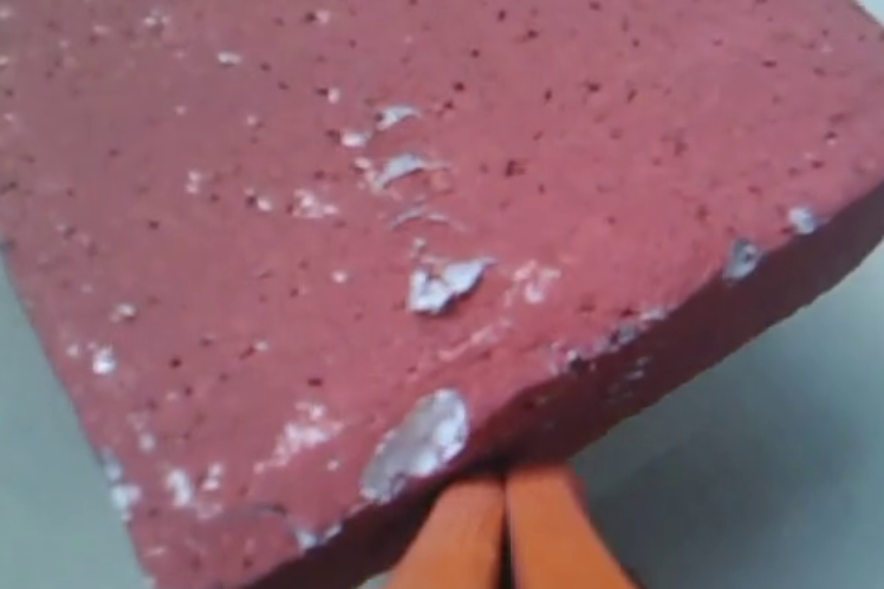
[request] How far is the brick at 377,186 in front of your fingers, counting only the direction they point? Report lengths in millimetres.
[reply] about 13 millimetres
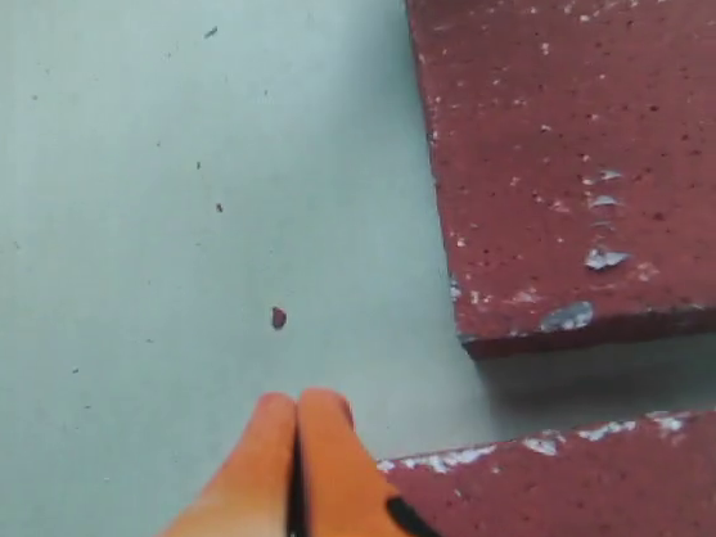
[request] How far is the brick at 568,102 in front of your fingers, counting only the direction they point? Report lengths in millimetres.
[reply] about 105 millimetres
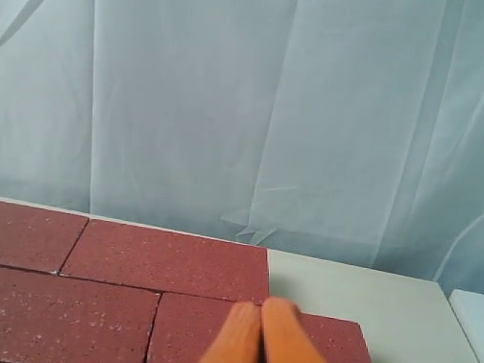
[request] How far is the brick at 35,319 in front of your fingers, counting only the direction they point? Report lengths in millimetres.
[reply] about 298 millimetres
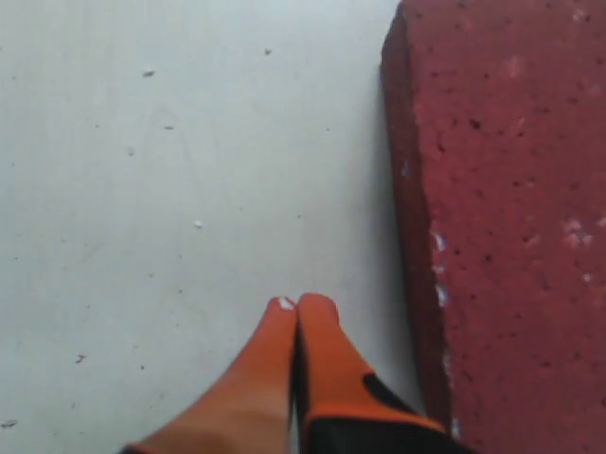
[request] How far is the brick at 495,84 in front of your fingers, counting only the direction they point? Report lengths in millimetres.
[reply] about 12 millimetres
